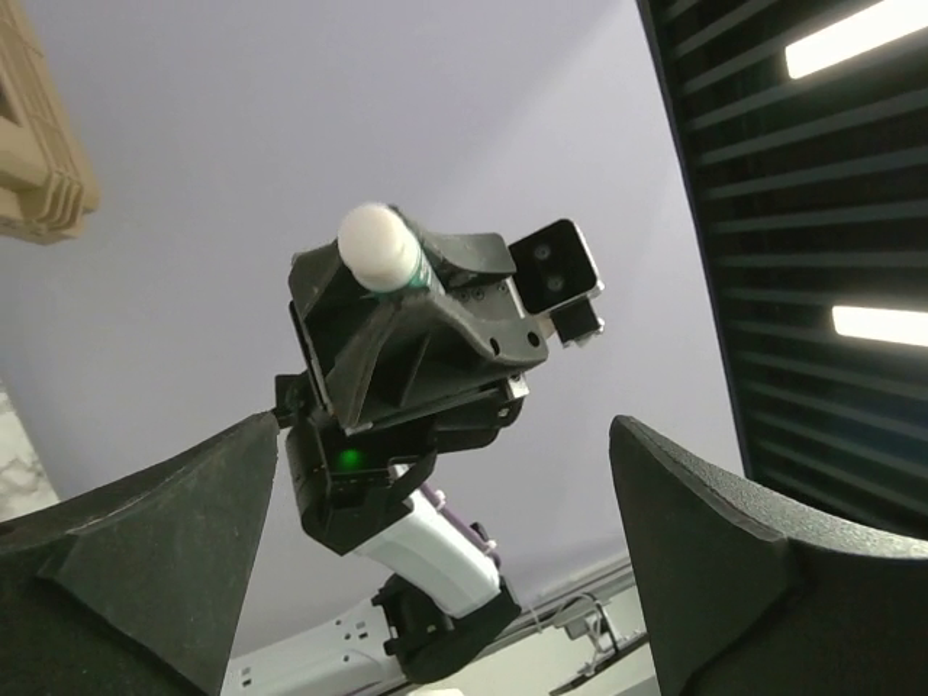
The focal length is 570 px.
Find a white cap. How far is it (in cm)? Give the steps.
Pixel: (379, 247)
Edge pixels: (350, 269), (406, 227)
Span in the image = √((406 - 350)² + (269 - 227)²) = 70 px
Actual span ≈ 1.8 cm
Distance from the camera = focal length × actual span / span in the image = 570 × 1.8 / 70 = 14.7 cm
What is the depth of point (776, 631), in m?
0.070
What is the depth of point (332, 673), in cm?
48.8
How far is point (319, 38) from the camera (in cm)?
72.1
